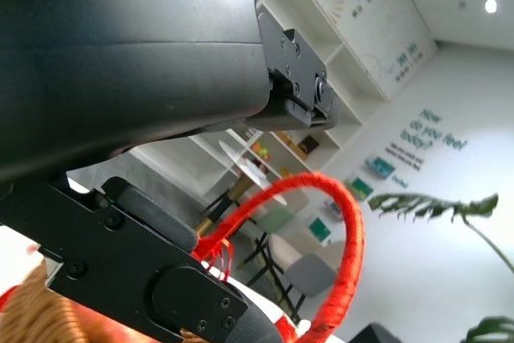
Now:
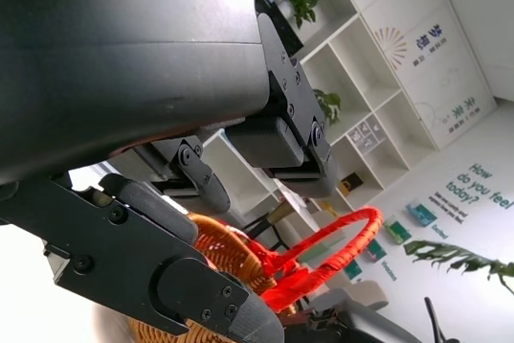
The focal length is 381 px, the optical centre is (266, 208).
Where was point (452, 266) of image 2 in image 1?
[417, 215]
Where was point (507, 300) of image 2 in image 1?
[471, 238]
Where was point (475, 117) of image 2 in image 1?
[418, 63]
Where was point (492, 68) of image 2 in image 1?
[429, 10]
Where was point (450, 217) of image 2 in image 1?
[407, 166]
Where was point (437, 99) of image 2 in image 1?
[380, 49]
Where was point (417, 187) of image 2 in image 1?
[372, 140]
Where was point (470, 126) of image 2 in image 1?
[415, 73]
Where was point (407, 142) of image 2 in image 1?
[356, 97]
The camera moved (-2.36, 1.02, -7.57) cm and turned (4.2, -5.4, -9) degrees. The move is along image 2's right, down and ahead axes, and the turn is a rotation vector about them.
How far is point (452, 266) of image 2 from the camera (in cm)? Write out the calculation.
In image 1: (417, 215)
Lens distortion: small
Corrected for the turn = (417, 215) rotated by (-4.2, 5.4, 9) degrees = (456, 272)
Shift in y = 272 - 266 = 6 px, too small to triangulate
Depth by eye ≈ 187.7 cm
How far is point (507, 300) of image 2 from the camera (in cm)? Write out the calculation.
In image 1: (471, 238)
Lens distortion: small
Corrected for the turn = (471, 238) rotated by (-4.2, 5.4, 9) degrees = (512, 306)
Shift in y = 306 - 300 = 6 px, too small to triangulate
Depth by eye ≈ 245.2 cm
